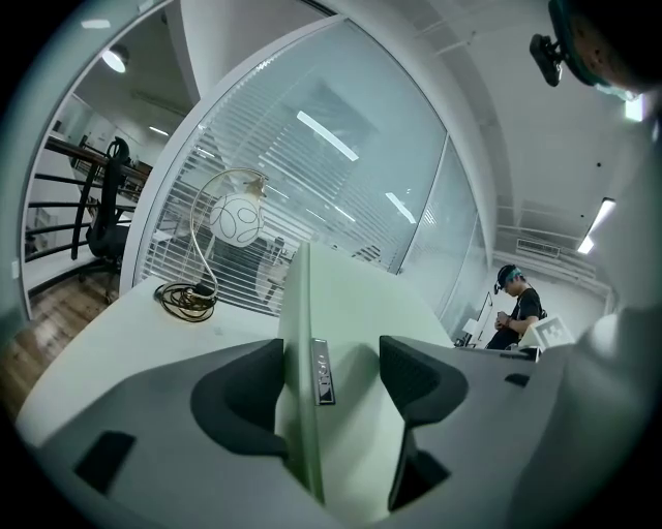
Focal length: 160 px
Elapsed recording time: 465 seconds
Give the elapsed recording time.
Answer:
465 seconds
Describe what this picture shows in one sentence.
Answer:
A fisheye view from a gripper shows its dark-padded jaws around a pale green, flat-sided object in a bright office, with a white lamp-like globe and a coiled cable on a white surface and a person standing in the background.
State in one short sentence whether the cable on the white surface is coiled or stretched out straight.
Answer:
The cable is coiled up in a loose bundle.
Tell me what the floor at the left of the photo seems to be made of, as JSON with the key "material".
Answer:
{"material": "wood"}
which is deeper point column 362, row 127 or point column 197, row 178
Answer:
point column 362, row 127
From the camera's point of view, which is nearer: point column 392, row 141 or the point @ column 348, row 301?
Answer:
point @ column 348, row 301
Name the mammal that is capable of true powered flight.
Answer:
The bat
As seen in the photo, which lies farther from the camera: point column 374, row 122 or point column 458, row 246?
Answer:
point column 458, row 246
